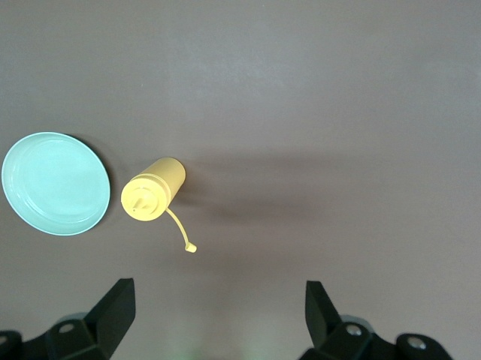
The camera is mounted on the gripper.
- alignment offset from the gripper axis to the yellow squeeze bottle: 11.1 cm to the left and 1.6 cm up.
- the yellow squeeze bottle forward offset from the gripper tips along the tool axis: 22.2 cm.
